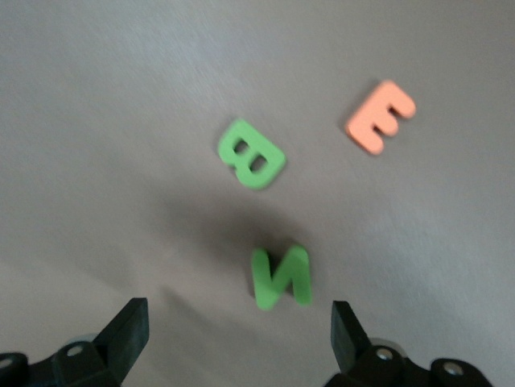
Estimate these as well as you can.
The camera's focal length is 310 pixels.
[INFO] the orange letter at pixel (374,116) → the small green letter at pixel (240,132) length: 2.6 in
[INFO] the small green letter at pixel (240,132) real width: 0.9 in
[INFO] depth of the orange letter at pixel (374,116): 6.0 in
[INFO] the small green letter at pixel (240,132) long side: 1.3 in
